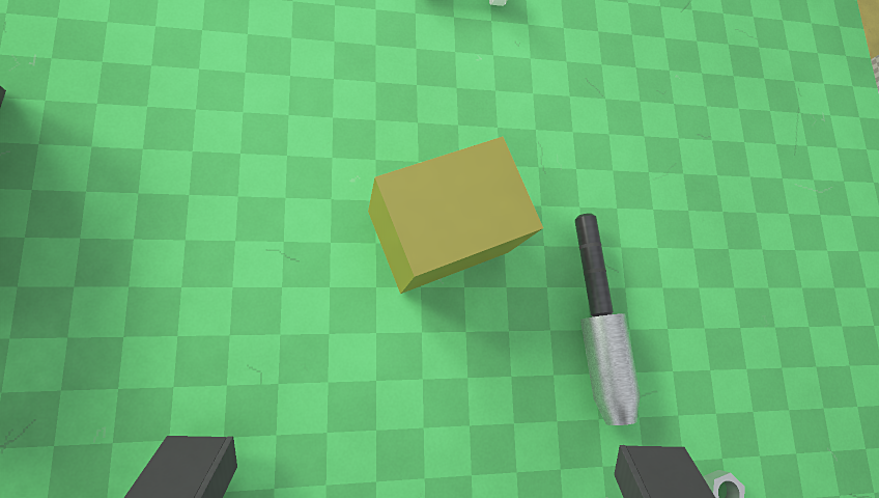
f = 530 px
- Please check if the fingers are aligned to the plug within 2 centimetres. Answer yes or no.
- no
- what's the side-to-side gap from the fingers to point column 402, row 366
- left by 0.7 centimetres
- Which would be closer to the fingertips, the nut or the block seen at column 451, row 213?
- the block
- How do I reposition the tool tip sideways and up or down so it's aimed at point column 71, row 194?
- left by 9.3 centimetres / up by 5.5 centimetres
